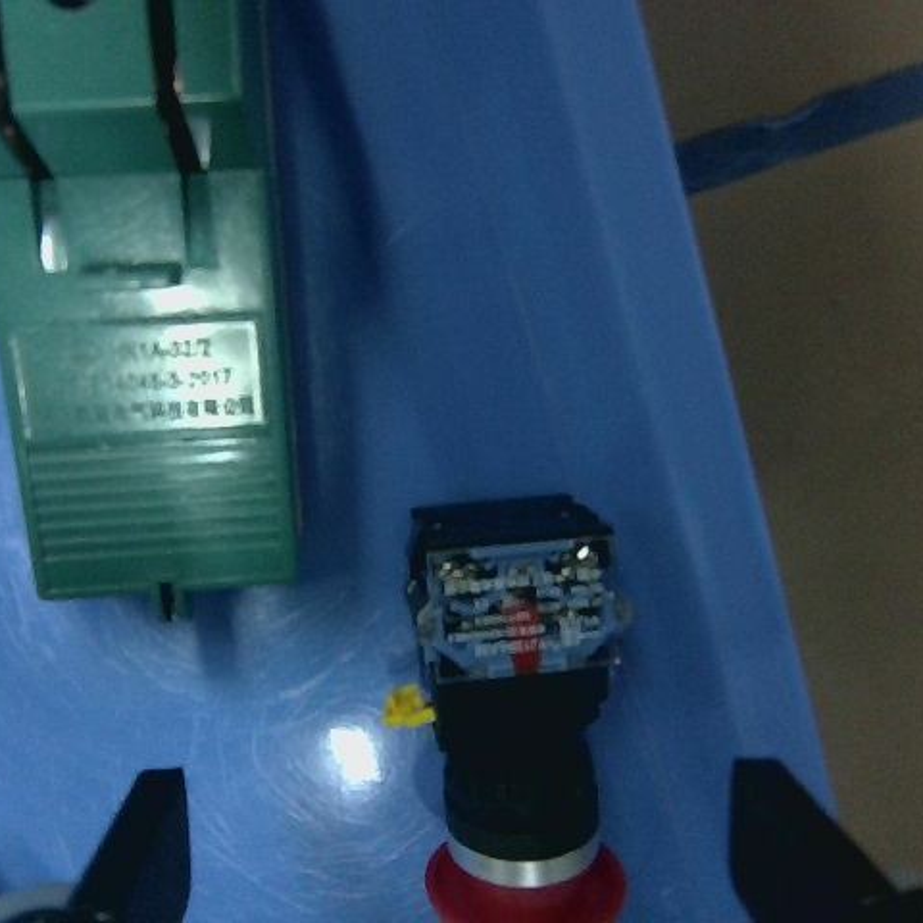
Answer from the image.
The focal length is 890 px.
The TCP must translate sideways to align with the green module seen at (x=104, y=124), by 4.9 cm left.
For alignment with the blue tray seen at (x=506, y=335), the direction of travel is right.
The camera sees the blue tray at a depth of 16.9 cm.
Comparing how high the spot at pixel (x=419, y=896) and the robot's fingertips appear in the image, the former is lower.
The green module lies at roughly 11.7 cm from the camera.
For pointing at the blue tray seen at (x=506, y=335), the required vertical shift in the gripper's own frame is up.
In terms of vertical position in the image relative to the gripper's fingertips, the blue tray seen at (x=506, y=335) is further up.
